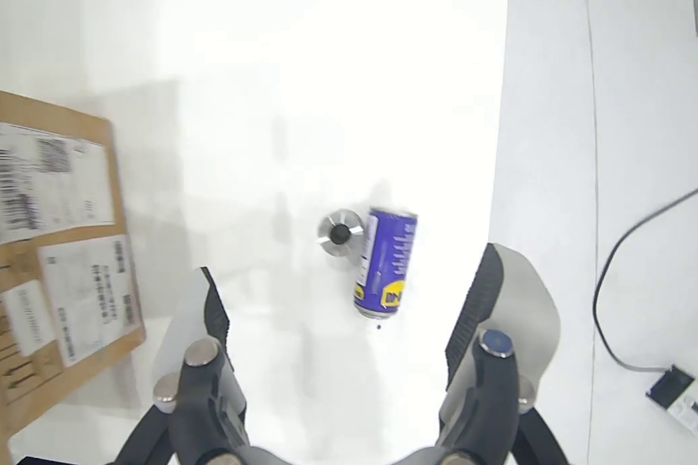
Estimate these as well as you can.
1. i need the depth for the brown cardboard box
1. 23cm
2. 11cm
1
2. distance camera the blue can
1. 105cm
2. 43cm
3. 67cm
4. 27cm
4
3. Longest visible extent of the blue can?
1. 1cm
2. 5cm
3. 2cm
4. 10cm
4
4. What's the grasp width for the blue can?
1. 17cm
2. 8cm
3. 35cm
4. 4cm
4
